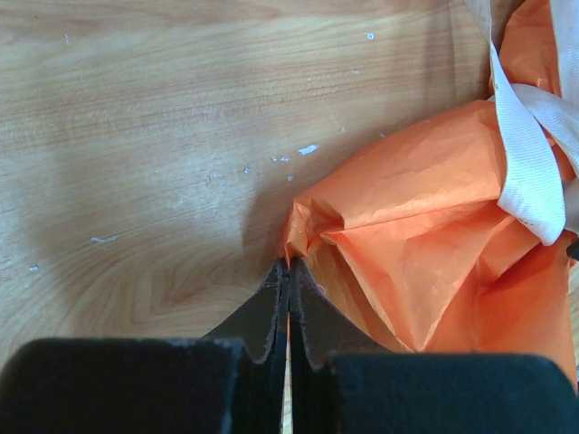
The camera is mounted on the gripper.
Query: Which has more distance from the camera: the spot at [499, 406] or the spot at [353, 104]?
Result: The spot at [353, 104]
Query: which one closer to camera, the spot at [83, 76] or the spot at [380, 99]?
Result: The spot at [83, 76]
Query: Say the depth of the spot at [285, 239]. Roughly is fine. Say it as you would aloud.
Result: Thirteen centimetres
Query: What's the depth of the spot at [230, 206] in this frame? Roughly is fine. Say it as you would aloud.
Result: Fourteen centimetres
